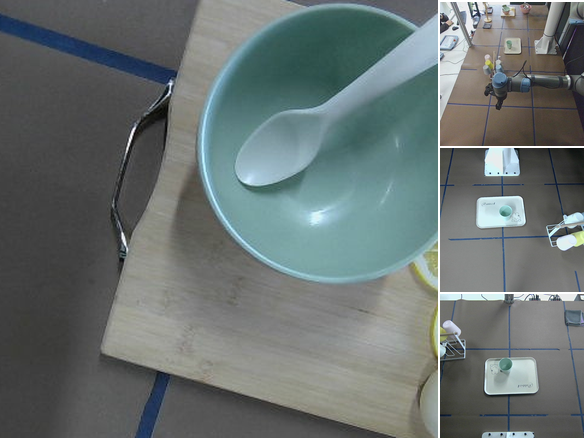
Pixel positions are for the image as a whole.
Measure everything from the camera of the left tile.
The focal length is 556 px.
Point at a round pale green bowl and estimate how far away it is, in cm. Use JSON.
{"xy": [364, 205], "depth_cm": 32.0}
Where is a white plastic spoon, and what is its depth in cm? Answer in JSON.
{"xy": [279, 150], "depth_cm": 31.1}
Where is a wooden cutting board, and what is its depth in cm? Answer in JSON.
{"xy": [196, 323], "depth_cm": 35.0}
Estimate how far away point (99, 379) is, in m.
0.36
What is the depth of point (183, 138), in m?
0.34
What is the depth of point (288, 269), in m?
0.28
